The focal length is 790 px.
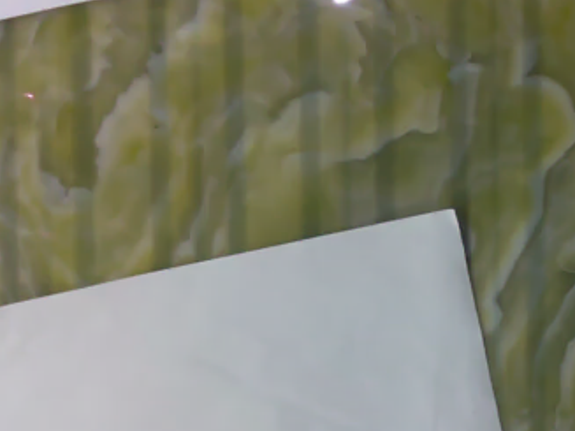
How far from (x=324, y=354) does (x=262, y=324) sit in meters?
0.036

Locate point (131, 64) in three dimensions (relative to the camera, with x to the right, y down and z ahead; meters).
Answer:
(-0.081, -0.079, 0.436)

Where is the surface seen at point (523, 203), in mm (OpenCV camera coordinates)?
(125, -7, 411)

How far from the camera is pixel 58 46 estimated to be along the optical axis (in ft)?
1.446

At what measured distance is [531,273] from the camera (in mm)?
409

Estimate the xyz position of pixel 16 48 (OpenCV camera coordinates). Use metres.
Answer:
(-0.140, -0.087, 0.444)

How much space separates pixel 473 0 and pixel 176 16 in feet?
0.515

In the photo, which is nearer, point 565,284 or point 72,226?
point 565,284

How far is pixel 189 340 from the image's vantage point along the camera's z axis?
427 millimetres

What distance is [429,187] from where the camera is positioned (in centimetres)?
41.7

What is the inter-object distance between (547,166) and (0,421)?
0.317 m

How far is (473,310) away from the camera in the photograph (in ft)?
1.348

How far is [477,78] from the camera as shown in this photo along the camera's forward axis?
41.6 cm

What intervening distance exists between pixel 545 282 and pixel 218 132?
7.51 inches

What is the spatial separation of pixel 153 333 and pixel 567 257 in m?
0.222

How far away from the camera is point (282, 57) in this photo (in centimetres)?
42.8

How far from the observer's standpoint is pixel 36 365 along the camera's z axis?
17.14 inches

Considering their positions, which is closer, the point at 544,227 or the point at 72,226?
the point at 544,227

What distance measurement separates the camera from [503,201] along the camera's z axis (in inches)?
16.21

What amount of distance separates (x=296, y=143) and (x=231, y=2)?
0.081m
